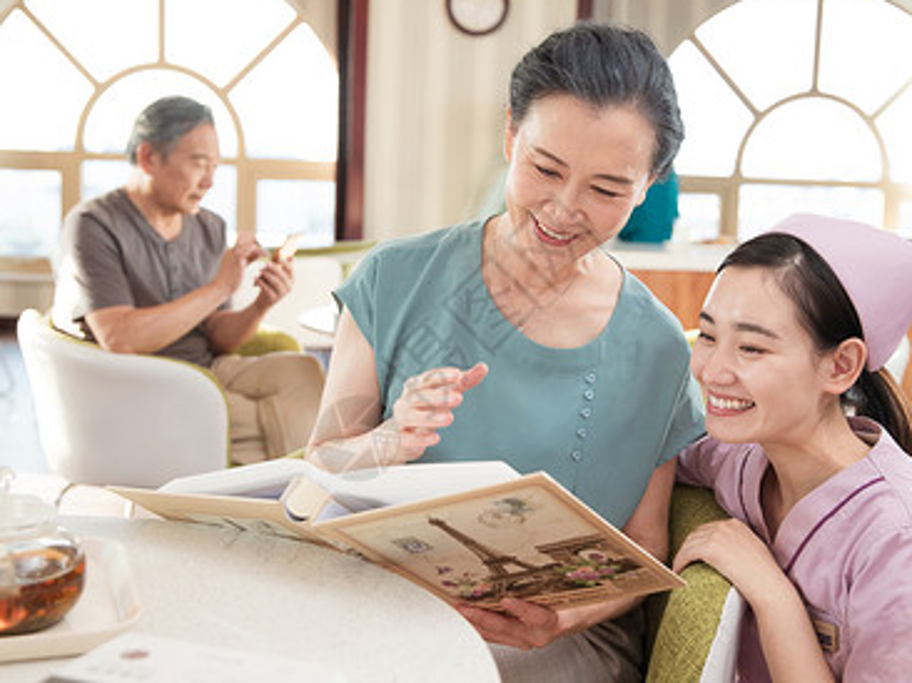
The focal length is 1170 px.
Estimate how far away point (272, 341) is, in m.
3.30
